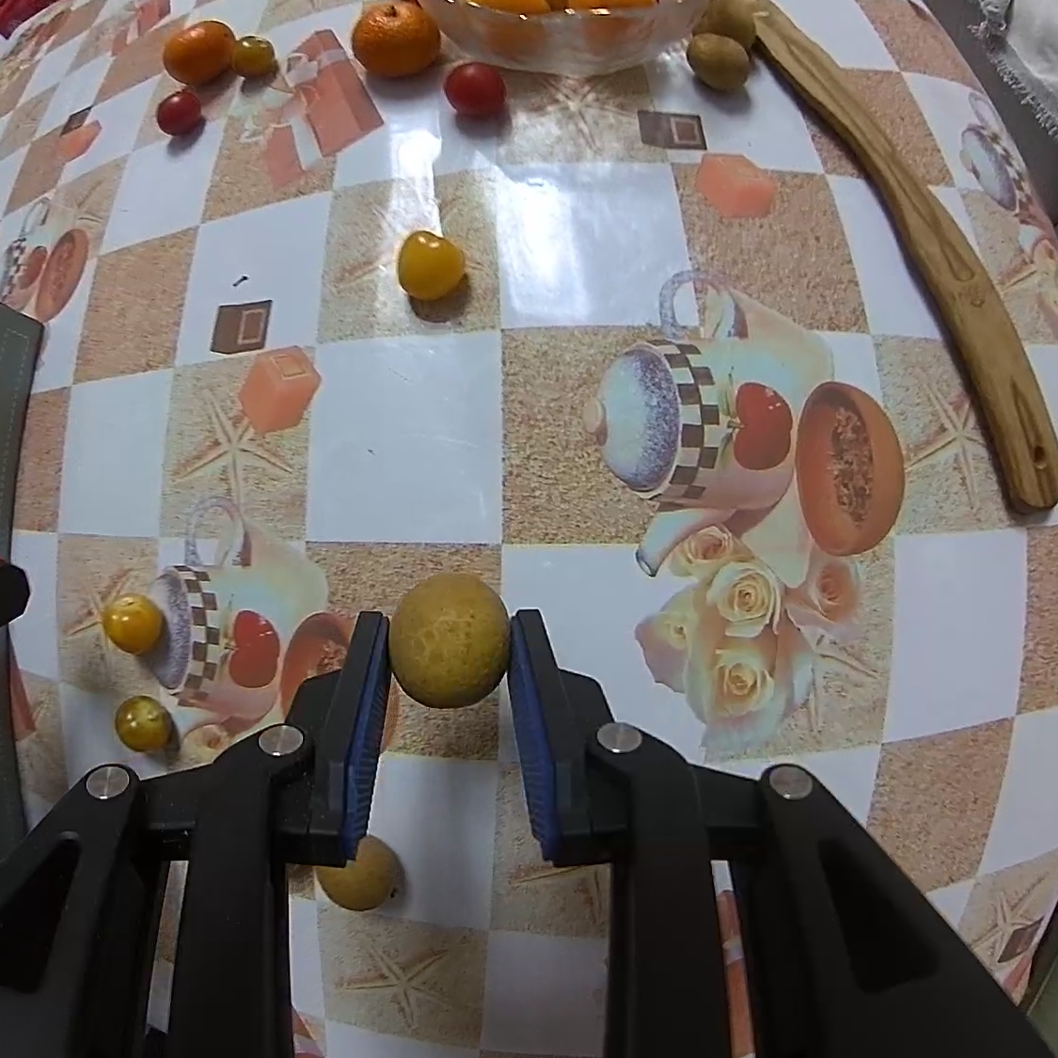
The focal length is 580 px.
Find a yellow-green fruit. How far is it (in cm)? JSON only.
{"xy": [447, 642], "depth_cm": 10.6}
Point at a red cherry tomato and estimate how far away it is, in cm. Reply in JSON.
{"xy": [472, 86], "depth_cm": 17.4}
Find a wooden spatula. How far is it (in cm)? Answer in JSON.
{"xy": [807, 61], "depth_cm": 15.1}
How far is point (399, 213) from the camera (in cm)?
19.1
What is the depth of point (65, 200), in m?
0.246
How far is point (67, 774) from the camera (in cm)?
19.7
